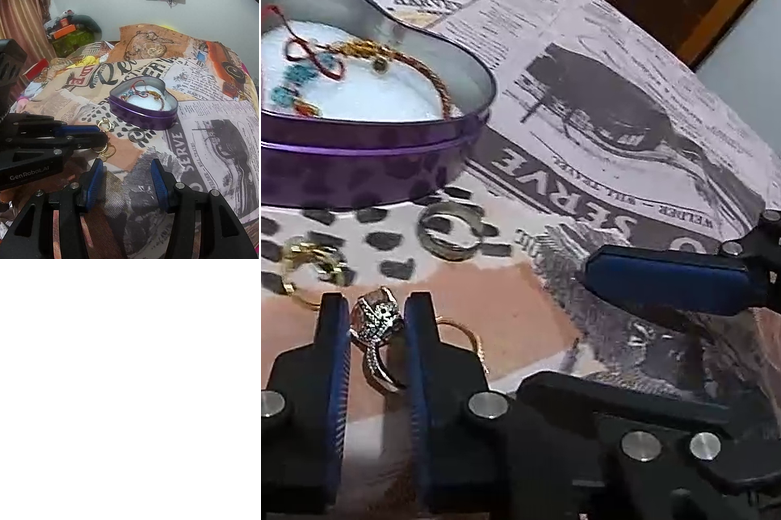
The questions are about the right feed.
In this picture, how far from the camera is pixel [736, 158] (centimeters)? Maybe 31.8cm.
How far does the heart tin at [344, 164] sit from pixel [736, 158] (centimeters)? Best guess: 27.6cm.
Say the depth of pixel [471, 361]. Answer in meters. The depth is 0.100m.
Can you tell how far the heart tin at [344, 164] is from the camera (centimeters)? The depth is 13.7cm.
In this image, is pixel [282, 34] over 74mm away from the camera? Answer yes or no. Yes
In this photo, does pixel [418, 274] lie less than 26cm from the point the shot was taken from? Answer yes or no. Yes
